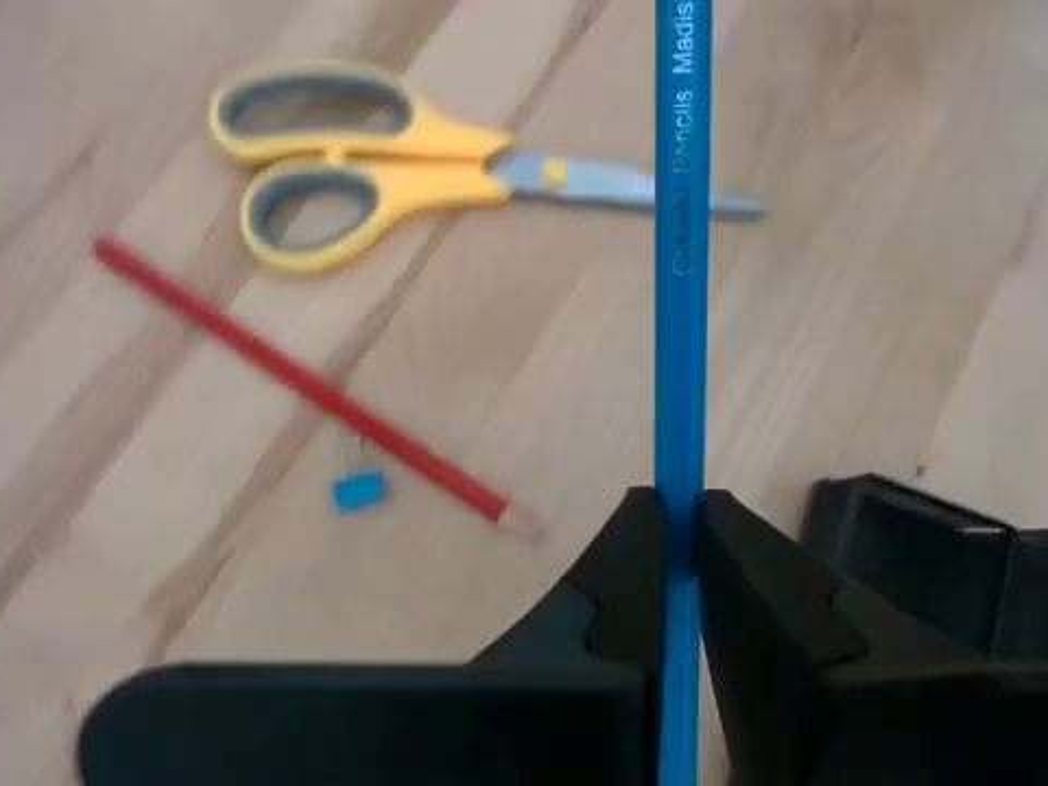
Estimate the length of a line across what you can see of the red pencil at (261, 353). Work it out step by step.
True size ≈ 17.3 cm
Edges: (95, 243), (535, 534)
Size in pixels = √((535 − 95)² + (534 − 243)²) = 528 px
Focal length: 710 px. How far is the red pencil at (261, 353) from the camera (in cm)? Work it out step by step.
Depth = focal length × true size ÷ size in pixels = 710 × 17.3 ÷ 528 = 23.3 cm
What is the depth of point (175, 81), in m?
0.246
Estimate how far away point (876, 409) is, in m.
0.256
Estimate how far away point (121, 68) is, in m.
0.245
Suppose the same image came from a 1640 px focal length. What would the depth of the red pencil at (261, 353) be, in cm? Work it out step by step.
Depth = focal length × true size ÷ size in pixels = 1640 × 17.3 ÷ 528 = 53.7 cm
